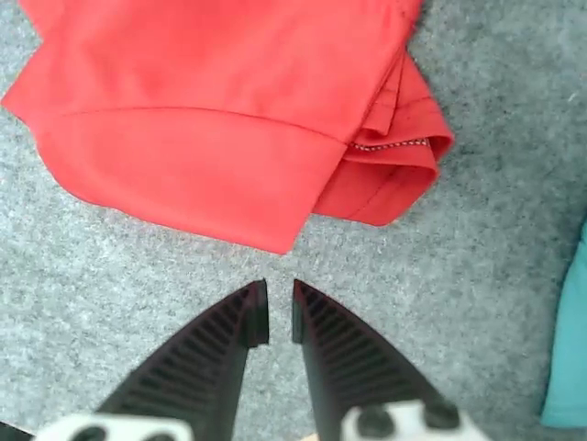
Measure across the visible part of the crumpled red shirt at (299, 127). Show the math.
Real size ≈ 17.5 cm
Endpoints: (28, 127), (447, 127)
Apparent size = 447 - 28 = 419 px
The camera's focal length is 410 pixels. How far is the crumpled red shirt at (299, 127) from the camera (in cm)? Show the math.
Distance from the camera = focal length × real size / apparent size = 410 × 17.5 / 419 = 17.1 cm
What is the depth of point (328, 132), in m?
0.17
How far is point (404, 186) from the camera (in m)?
0.19
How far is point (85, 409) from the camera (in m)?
0.23
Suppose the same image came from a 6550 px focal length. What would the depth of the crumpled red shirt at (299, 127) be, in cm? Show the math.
Distance from the camera = focal length × real size / apparent size = 6550 × 17.5 / 419 = 273.6 cm
